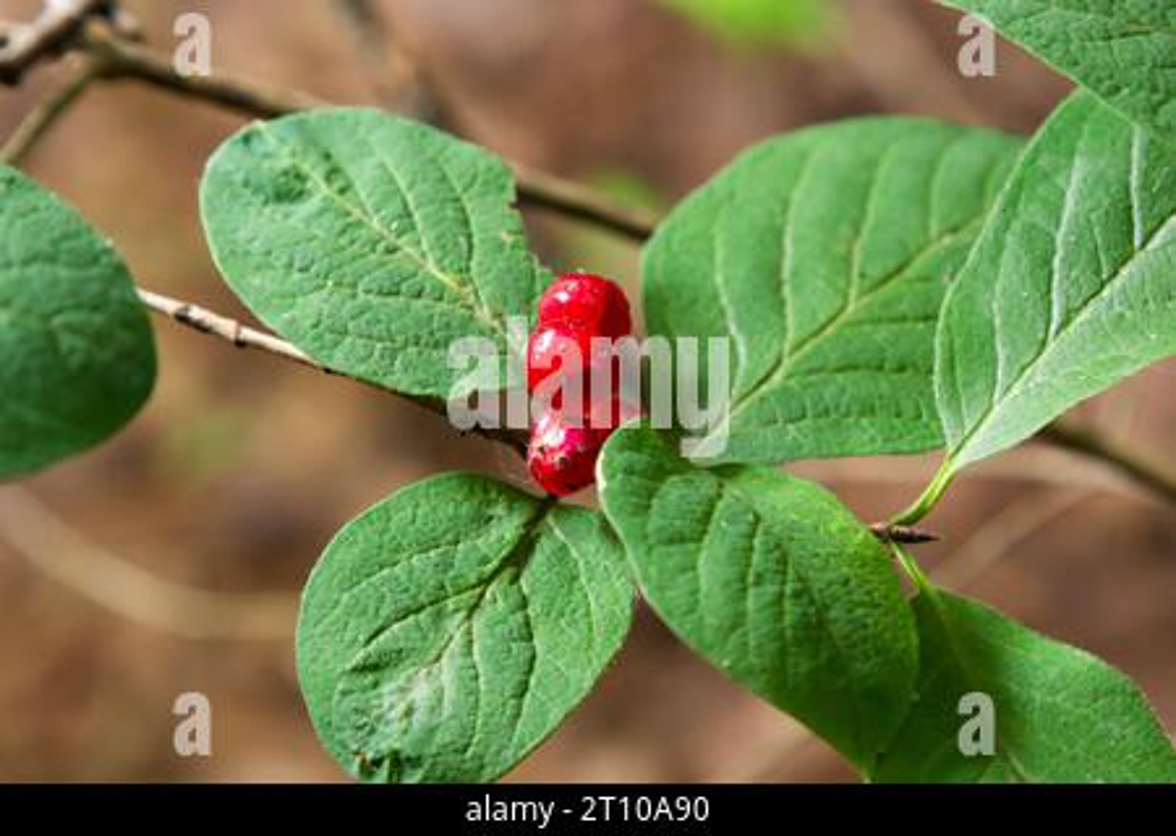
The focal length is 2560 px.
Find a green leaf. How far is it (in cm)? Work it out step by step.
Position in the image: (829, 280)
Edge pixels: (717, 458), (926, 121)
Size in pixels = sqrt((926 - 717)^2 + (458 - 121)^2) = 397 px
True size ≈ 3.4 cm
Depth = focal length * true size / size in pixels = 2560 * 3.4 / 397 = 21.9 cm
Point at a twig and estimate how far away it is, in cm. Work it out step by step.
Position in the image: (296, 353)
Edge pixels: (147, 306), (931, 542)
Size in pixels = sqrt((931 - 147)^2 + (542 - 306)^2) = 819 px
True size ≈ 6.5 cm
Depth = focal length * true size / size in pixels = 2560 * 6.5 / 819 = 20.3 cm
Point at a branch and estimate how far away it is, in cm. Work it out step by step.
Position in the image: (291, 103)
Edge pixels: (87, 45), (657, 223)
Size in pixels = sqrt((657 - 87)^2 + (223 - 45)^2) = 597 px
True size ≈ 6.5 cm
Depth = focal length * true size / size in pixels = 2560 * 6.5 / 597 = 27.9 cm
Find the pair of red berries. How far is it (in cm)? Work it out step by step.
Position in the image: (557, 351)
Edge pixels: (563, 495), (586, 275)
Size in pixels = sqrt((586 - 563)^2 + (495 - 275)^2) = 221 px
True size ≈ 1.7 cm
Depth = focal length * true size / size in pixels = 2560 * 1.7 / 221 = 19.7 cm
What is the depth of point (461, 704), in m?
0.191
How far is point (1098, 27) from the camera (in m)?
0.191
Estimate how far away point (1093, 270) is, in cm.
20.1
